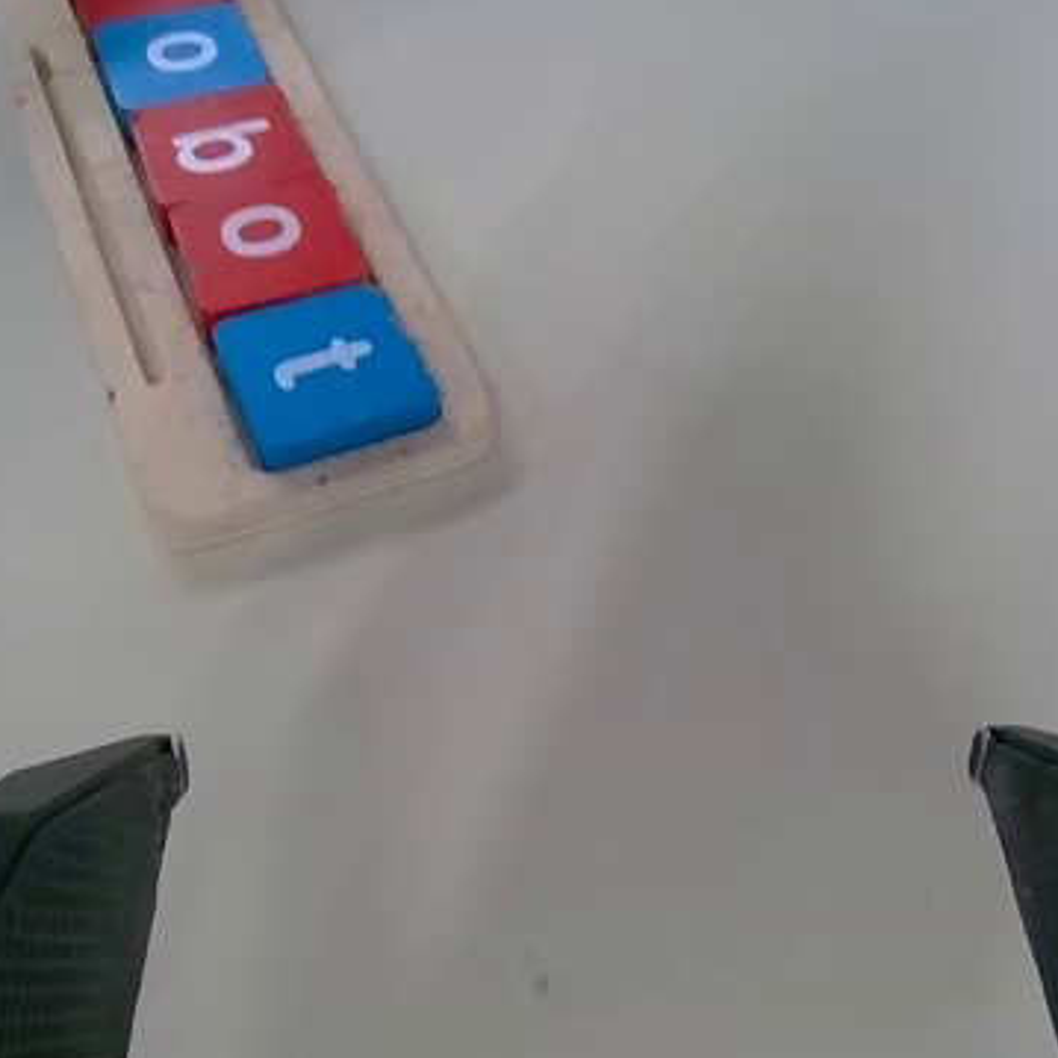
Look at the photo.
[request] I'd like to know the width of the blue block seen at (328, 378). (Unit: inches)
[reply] Probably around 1.2 inches.
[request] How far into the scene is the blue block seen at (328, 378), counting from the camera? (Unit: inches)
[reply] Roughly 7.4 inches from the viewpoint.
